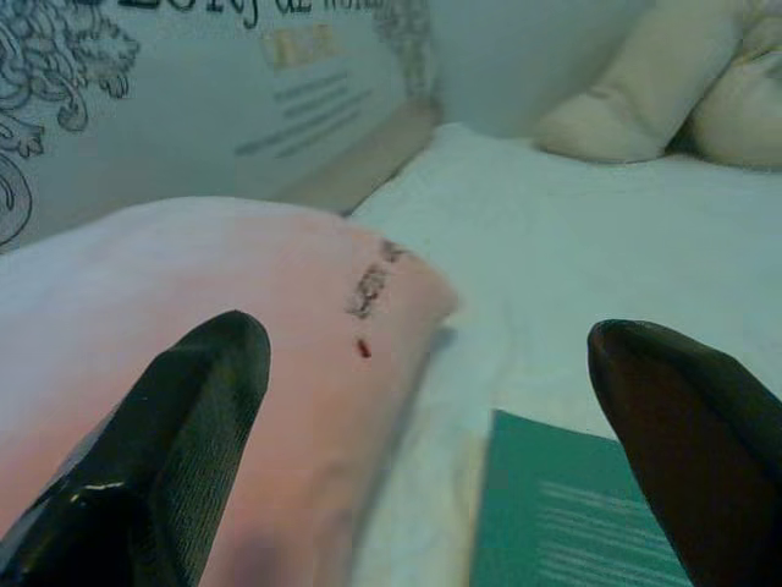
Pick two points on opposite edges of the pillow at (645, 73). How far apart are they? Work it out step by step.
Real size ≈ 17.1 cm
Endpoints: (621, 50), (688, 115)
Size in the image = √((688 − 621)² + (115 − 50)²) = 93 px
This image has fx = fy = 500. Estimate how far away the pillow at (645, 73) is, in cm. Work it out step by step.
Depth = focal length × real size ÷ size in the image = 500 × 17.1 ÷ 93 = 91.9 cm
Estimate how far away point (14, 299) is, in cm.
19.4
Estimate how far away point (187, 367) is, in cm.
7.5
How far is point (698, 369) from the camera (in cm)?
7.4
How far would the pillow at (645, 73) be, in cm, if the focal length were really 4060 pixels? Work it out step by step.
Depth = focal length × real size ÷ size in the image = 4060 × 17.1 ÷ 93 = 746.5 cm
